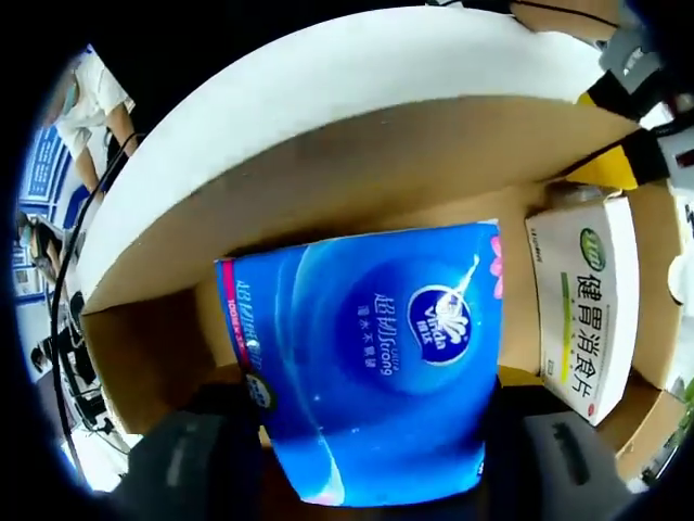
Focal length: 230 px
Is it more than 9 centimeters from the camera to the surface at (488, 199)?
yes
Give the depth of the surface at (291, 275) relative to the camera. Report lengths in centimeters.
6.4 centimeters
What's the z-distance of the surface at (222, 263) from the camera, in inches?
2.7 inches
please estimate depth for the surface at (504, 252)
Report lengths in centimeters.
11.4 centimeters
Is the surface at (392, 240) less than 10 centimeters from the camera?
yes
